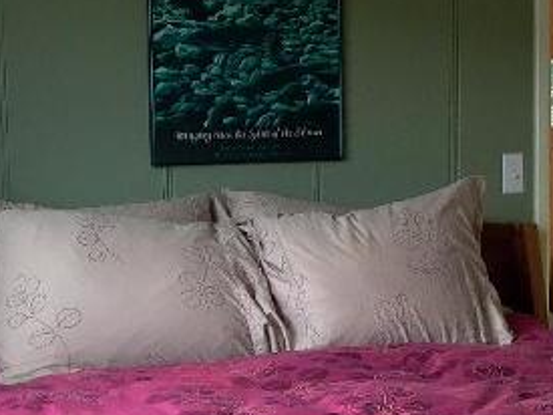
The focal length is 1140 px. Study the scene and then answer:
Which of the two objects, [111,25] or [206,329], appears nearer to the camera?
[206,329]

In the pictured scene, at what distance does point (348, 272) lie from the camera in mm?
2606

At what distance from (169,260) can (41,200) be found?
53 centimetres

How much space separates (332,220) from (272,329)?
0.34m

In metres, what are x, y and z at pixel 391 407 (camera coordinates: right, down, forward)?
(0.19, 0.34, 1.92)

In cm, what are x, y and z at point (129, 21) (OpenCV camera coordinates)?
(-37, -47, 296)

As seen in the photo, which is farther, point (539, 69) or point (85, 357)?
point (539, 69)

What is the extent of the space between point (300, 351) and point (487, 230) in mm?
1039

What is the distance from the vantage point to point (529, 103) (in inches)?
132

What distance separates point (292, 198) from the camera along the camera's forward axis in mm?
3072

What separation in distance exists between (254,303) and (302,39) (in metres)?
0.85

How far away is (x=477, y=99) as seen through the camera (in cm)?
330

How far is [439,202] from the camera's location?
2.86 m

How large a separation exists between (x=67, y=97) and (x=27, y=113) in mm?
106

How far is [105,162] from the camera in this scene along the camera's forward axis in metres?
2.95

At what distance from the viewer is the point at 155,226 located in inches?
102

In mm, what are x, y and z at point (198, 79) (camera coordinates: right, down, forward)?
(-200, -329, 2997)

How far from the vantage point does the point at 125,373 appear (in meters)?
2.28

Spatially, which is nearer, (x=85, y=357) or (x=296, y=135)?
(x=85, y=357)

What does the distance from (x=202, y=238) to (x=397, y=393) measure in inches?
29.6

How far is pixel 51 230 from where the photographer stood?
2.52 metres
